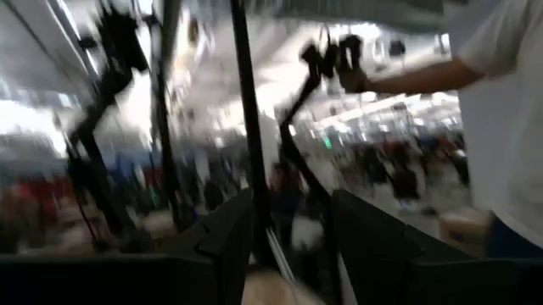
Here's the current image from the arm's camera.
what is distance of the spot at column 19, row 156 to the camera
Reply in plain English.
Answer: Seen from the camera, the spot at column 19, row 156 lies at a depth of 3.87 metres.
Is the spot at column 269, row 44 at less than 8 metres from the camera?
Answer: yes
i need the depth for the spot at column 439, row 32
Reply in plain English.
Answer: As far as I can tell, the spot at column 439, row 32 is 3.21 metres from the camera.
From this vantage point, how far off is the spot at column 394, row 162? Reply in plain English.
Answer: The depth of the spot at column 394, row 162 is 4.34 metres.
